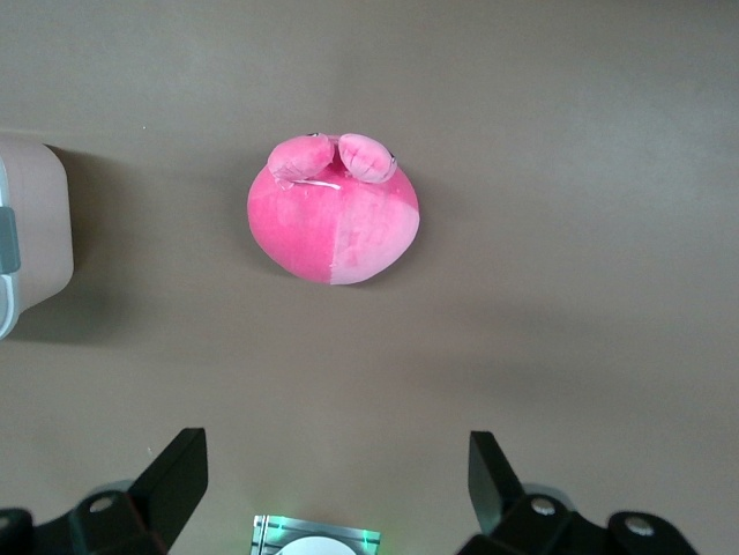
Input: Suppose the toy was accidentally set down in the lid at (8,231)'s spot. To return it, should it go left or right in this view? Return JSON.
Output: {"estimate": "right"}
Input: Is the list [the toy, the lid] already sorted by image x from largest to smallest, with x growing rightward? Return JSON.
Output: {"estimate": "yes"}
